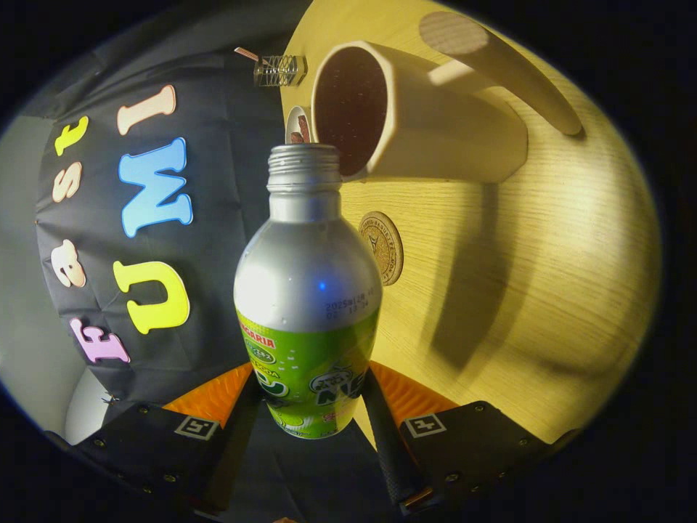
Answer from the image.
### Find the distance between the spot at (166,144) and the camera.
52.8 centimetres.

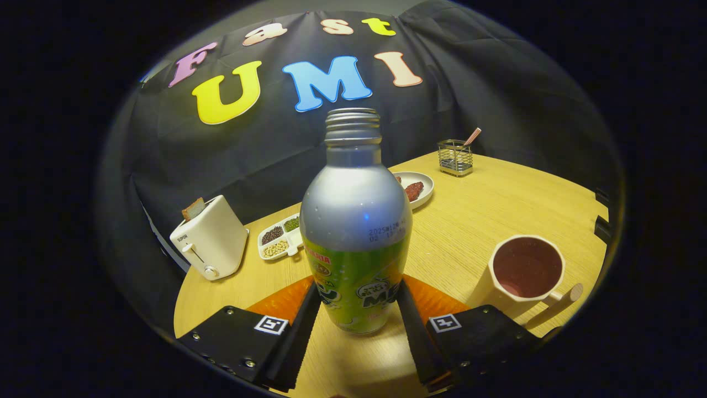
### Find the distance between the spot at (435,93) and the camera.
72.1 centimetres.

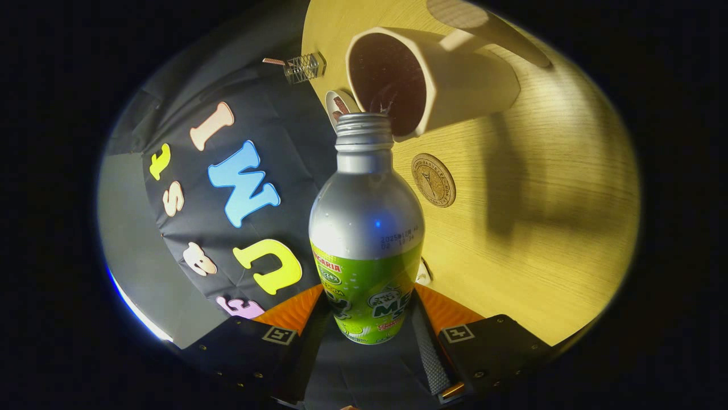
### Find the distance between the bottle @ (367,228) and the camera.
8.0 centimetres.

